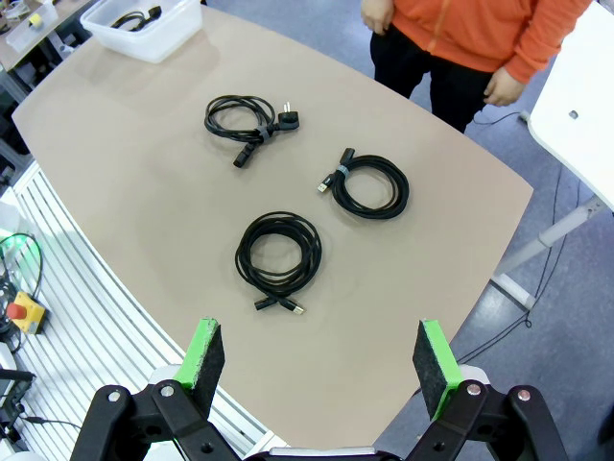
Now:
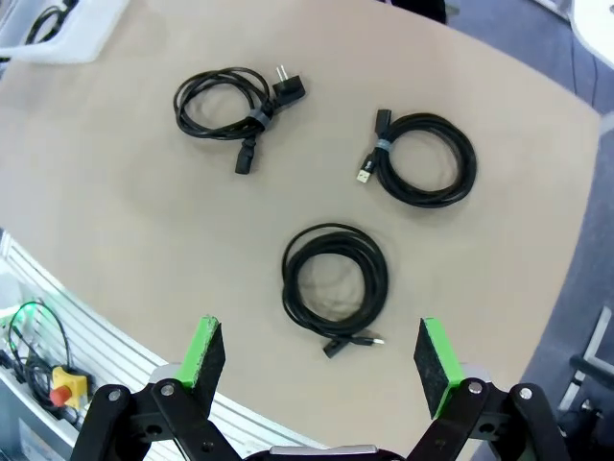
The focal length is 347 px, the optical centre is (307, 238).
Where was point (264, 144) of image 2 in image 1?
[259, 153]
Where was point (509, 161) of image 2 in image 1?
[438, 204]
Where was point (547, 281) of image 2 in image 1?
[456, 302]
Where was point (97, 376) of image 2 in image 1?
[54, 313]
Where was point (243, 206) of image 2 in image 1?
[230, 188]
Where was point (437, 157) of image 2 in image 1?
[380, 189]
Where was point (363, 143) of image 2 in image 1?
[328, 167]
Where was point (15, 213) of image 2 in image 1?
[51, 150]
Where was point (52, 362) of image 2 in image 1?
[19, 289]
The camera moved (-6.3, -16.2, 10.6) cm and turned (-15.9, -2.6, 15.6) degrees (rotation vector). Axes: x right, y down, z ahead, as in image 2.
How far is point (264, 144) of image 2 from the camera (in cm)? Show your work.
In image 1: (259, 153)
Lens distortion: small
Corrected for the turn = (259, 153) rotated by (15.9, 2.6, -15.6) degrees = (233, 59)
Disparity in y = 59 − 144 = -85 px
Pixels from centre = 59 − 238 = -179 px
Depth = (focal length × move down − pixels from centre × move ahead) ÷ disparity = (347 × (-16.2) − (-179) × 10.6) ÷ (-85) = (-5621.4 − (-1897.4)) ÷ (-85) = -3724 ÷ (-85) = 43.8 cm
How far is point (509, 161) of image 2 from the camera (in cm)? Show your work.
In image 1: (438, 204)
Lens distortion: too large to triangulate
Depth by eye ≈ 38.8 cm
